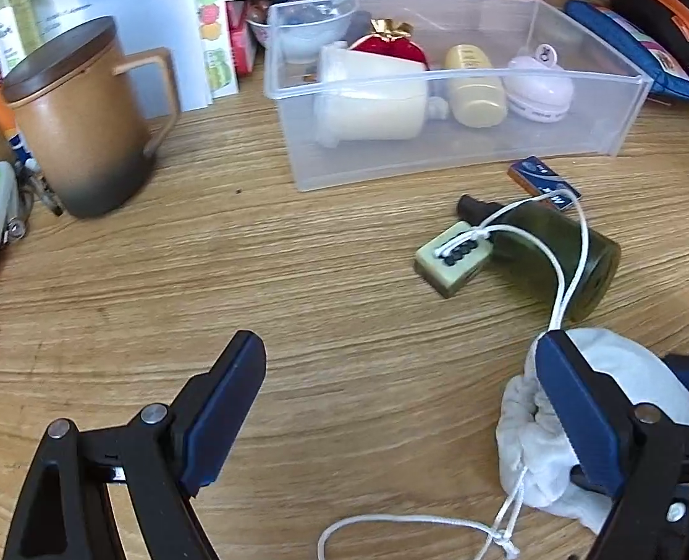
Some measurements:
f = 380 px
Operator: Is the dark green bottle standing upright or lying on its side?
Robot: The dark green bottle is lying on its side.
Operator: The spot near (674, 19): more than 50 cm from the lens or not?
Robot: No
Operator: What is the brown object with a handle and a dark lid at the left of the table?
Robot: A lidded mug
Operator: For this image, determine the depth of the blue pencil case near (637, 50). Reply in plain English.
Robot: Along the camera's viewing axis, the blue pencil case near (637, 50) is 25.2 cm out.
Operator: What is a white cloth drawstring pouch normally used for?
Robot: It is used for holding and carrying small items.
